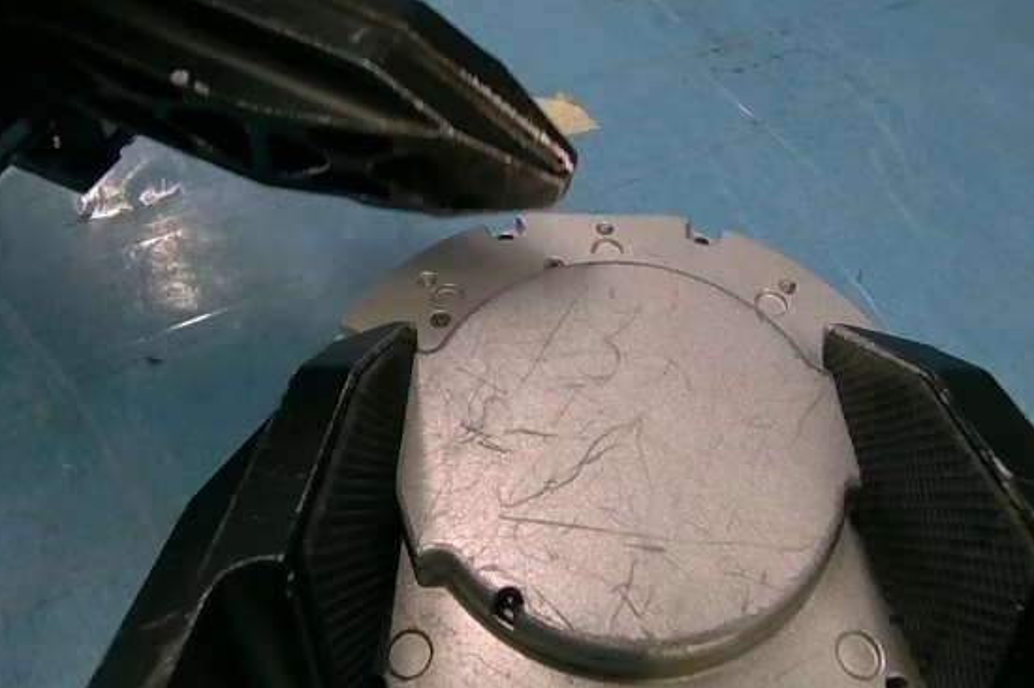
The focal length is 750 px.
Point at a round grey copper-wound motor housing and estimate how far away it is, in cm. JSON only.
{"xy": [628, 474], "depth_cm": 8.8}
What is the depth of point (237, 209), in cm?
18.2
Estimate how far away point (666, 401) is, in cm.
9.5
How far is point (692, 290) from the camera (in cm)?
10.9
